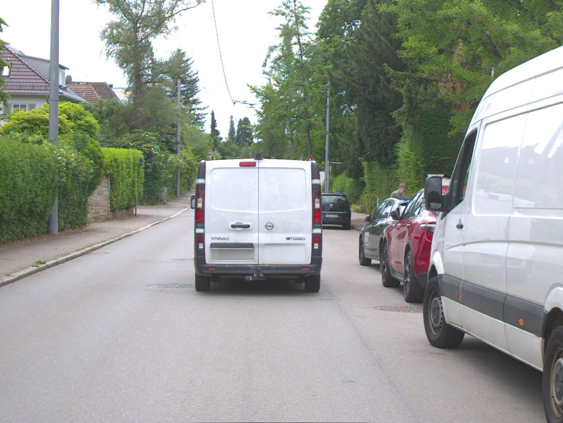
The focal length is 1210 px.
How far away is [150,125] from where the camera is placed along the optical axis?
74.8m

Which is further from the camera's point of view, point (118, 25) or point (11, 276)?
point (118, 25)

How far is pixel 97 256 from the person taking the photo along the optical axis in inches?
1072

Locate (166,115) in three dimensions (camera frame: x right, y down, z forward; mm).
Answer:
(-7506, -6244, 78647)

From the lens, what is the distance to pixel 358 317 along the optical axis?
1429 centimetres

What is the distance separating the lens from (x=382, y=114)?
50.0m

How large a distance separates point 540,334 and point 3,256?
17519mm

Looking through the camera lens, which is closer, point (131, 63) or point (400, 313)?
point (400, 313)

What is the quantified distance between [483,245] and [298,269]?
663cm

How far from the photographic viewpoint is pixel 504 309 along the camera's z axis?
9.10 m

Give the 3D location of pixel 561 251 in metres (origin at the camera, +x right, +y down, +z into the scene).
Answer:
(1.80, 0.25, 7.74)

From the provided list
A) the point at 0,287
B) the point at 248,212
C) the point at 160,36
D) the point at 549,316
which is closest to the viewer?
the point at 549,316

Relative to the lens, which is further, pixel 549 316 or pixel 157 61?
pixel 157 61

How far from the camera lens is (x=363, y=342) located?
12004 mm

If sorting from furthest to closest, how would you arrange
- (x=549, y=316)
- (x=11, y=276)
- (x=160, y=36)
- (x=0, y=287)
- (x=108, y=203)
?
(x=160, y=36), (x=108, y=203), (x=11, y=276), (x=0, y=287), (x=549, y=316)

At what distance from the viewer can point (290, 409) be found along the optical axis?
329 inches

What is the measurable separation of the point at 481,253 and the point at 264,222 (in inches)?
265

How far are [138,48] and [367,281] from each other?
57.0 metres

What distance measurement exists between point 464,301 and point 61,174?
2374 cm

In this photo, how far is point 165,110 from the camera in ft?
253

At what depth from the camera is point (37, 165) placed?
96.2 feet

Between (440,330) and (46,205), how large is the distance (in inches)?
850

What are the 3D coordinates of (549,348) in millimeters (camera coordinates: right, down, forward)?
(1777, 899, 8016)
